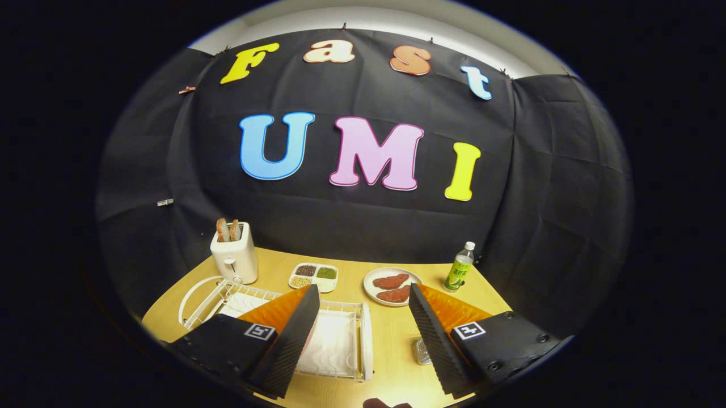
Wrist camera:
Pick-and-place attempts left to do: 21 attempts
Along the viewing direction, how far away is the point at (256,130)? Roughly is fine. Roughly 55 centimeters
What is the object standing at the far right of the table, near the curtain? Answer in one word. Bottle
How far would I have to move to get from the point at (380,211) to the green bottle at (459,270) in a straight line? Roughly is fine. Roughly 39 centimeters
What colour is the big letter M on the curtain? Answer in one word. Pink
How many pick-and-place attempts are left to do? There are 21 attempts left to do.
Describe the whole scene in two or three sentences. A fisheye view shows a wooden-topped table with a toaster, a wire rack, a divided dish, a plate of meat and a bottle on it. Behind the table hangs a dark curtain decorated with large colourful letters. Two gripper jaws reach in from the bottom of the view.
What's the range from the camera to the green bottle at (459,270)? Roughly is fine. Roughly 51 centimeters
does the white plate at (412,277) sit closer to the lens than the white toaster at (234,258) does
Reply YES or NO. NO
